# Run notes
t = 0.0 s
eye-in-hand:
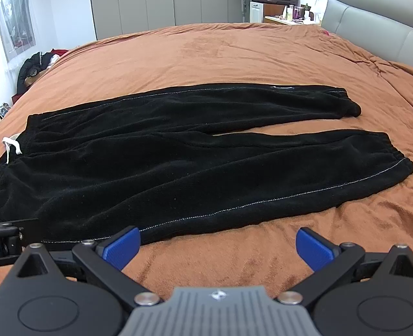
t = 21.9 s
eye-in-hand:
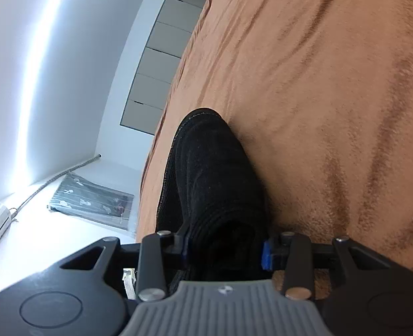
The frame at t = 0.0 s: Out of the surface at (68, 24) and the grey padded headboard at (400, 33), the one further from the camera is the surface at (68, 24).
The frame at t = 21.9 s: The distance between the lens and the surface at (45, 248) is 1.98 meters.
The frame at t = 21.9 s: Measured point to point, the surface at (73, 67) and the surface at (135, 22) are 1.19 meters apart.
